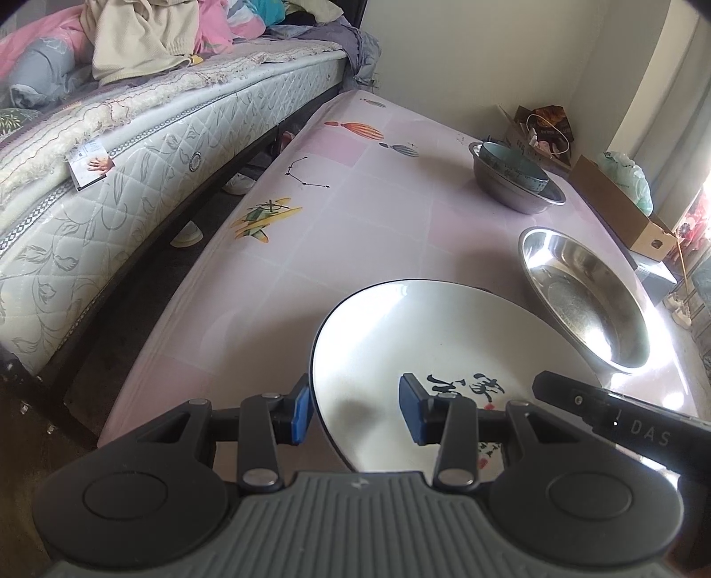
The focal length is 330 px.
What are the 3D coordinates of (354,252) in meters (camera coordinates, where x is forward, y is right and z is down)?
(0.275, -0.003, -0.043)

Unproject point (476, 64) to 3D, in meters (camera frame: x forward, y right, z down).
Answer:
(1.449, 0.678, -1.375)

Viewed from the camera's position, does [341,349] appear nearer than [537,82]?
Yes

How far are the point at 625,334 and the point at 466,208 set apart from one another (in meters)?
0.249

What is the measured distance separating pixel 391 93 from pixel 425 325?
6.406 ft

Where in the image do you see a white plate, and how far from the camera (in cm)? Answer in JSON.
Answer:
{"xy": [444, 337], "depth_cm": 20.3}

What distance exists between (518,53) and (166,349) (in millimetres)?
2131

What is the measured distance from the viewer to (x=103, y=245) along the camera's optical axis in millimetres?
386

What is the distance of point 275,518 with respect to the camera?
4.9 centimetres

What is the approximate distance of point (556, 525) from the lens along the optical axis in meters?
0.041

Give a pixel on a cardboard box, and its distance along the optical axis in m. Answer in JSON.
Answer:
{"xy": [622, 208], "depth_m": 0.747}

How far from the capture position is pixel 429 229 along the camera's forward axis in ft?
1.085

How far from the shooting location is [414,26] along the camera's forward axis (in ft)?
4.455

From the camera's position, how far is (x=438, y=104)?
5.504ft

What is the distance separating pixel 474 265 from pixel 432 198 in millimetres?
116

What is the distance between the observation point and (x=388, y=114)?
58.8 cm

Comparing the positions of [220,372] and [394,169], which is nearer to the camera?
[220,372]

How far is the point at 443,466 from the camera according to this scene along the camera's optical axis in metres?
0.065

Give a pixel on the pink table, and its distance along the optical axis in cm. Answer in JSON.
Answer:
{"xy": [347, 231], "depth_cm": 29.0}

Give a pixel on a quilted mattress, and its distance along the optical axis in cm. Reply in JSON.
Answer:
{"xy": [111, 177], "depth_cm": 35.1}

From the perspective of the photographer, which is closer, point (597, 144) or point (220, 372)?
point (220, 372)
